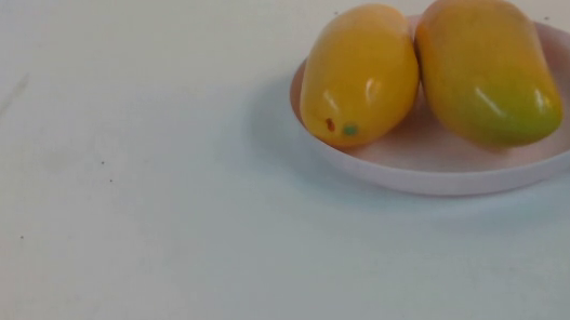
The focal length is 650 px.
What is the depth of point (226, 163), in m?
0.377
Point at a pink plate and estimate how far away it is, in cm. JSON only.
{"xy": [420, 158], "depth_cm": 36.1}
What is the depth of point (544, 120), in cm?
31.4
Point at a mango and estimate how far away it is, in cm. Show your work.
Location: (360, 82)
Edges: (304, 75), (418, 75)
Span in pixels = 418 − 304 = 114 px
Actual span ≈ 6.0 cm
Distance from the camera = focal length × actual span / span in pixels = 650 × 6.0 / 114 = 34.2 cm
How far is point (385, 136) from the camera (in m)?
0.378
